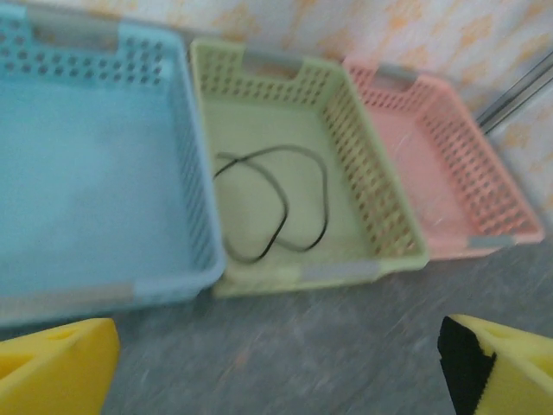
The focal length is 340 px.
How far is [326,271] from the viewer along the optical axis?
281 mm

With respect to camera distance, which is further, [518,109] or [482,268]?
[518,109]

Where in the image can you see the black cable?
[289,208]

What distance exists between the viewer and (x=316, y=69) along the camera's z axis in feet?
1.484

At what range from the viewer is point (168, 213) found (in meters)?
0.348

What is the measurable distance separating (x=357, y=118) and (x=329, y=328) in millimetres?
258

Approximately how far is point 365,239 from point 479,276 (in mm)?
190

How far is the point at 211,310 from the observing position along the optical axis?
0.316 meters

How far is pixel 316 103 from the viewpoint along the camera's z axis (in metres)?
0.500

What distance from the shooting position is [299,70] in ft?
1.472

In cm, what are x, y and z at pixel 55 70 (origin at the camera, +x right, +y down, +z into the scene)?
(-23.8, -15.1, 37.0)

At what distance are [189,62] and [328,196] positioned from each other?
0.747ft

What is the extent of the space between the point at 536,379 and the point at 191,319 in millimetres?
282

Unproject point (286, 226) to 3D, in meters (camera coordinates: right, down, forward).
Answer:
(0.016, 0.021, 0.390)

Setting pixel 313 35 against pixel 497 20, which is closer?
pixel 313 35

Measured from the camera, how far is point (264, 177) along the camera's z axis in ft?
1.368

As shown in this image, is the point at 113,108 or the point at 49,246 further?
the point at 113,108

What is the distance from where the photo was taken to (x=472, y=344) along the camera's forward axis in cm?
7.8
